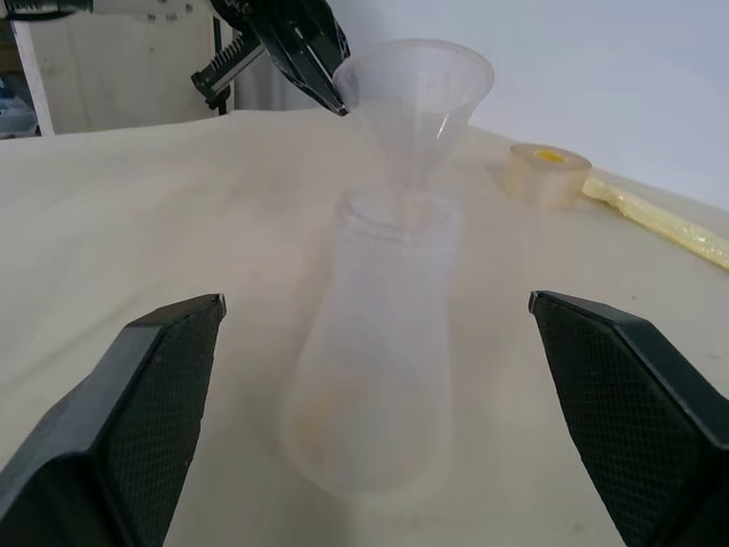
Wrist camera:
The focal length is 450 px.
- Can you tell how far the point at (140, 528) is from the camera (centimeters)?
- 6.3 cm
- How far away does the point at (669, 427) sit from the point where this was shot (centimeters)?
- 6.0 cm
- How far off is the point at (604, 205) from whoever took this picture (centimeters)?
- 51.9 cm
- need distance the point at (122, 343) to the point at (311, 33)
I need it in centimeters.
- 19.7 cm
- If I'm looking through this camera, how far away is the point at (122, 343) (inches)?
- 2.8 in
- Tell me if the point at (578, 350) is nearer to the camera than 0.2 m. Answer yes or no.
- yes
